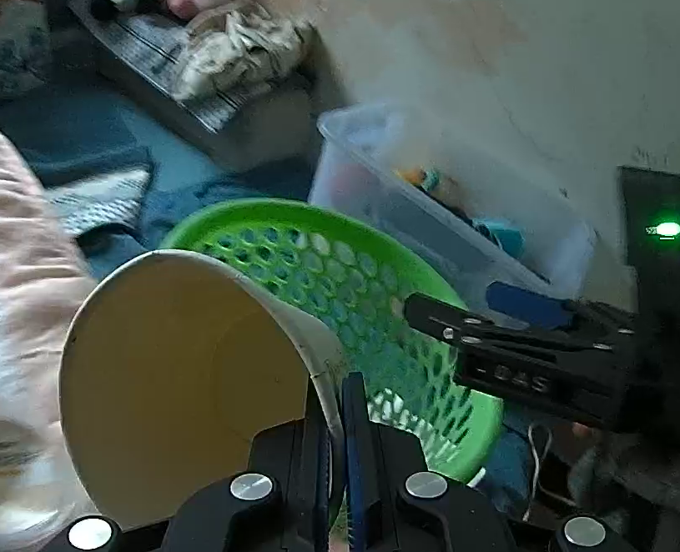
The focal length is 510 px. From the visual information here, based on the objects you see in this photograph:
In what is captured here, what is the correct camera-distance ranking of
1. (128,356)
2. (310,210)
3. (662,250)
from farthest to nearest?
(310,210) → (662,250) → (128,356)

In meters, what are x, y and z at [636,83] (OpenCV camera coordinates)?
(0.496, -0.314, 0.708)

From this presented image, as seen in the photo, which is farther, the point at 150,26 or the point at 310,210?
the point at 150,26

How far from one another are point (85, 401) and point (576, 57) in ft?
2.89

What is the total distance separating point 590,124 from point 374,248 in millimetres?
570

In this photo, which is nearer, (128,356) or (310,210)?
(128,356)

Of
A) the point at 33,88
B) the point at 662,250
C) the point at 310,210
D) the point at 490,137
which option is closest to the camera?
the point at 662,250

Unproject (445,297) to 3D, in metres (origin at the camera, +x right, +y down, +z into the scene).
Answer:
(0.092, 0.019, 0.441)

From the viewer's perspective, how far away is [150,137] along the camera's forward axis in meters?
1.00

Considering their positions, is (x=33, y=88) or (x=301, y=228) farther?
(x=33, y=88)

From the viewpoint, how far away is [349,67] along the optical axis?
100.6 centimetres

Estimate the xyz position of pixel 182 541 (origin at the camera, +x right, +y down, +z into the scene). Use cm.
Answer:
(-2.3, 3.9, 6.5)

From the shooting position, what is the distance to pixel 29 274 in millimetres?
287

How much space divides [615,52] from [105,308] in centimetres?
86.9

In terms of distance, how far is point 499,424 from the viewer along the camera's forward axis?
35.0 cm

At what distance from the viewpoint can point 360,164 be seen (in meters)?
0.69

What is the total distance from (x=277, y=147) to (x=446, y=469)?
2.794 feet

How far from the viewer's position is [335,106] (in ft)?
3.47

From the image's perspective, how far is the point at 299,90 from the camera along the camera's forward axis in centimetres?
101.9

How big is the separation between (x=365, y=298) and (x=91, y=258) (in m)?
0.45

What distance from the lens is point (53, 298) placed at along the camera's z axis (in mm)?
281

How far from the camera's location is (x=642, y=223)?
0.17m

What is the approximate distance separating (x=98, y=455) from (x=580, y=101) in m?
0.88
